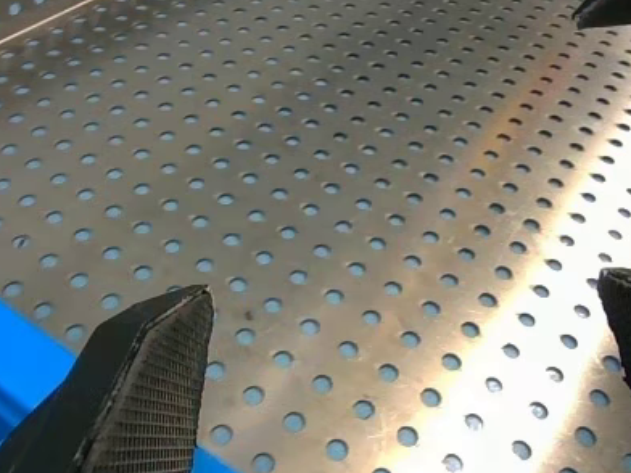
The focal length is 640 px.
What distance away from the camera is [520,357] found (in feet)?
0.761

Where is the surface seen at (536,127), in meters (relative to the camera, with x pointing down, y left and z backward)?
(-0.057, -0.117, -0.329)

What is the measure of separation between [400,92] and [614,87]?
0.422ft

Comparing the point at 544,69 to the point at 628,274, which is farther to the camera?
the point at 544,69

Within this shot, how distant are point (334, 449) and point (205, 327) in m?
0.123

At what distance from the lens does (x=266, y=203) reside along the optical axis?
0.283m

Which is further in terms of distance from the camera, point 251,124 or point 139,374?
point 251,124

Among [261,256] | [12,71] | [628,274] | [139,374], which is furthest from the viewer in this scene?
[12,71]

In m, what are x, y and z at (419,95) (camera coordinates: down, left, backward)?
(-0.077, -0.057, -0.344)

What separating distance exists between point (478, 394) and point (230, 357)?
0.292 feet

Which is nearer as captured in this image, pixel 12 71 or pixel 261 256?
pixel 261 256

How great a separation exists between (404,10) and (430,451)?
29.7cm

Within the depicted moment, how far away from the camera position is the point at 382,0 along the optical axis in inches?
16.28

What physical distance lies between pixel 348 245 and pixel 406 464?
0.094 m

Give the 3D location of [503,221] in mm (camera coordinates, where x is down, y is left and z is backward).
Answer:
(-6, -83, -278)

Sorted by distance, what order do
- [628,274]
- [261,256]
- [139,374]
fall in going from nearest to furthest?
[139,374] → [628,274] → [261,256]

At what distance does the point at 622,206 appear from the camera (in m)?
0.290

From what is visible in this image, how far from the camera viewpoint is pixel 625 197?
11.57 inches

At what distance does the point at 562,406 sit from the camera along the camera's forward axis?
0.220m

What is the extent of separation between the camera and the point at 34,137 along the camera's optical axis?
11.90 inches

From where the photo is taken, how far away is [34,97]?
12.65 inches

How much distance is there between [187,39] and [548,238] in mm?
228

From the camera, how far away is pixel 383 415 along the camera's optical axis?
21.7cm
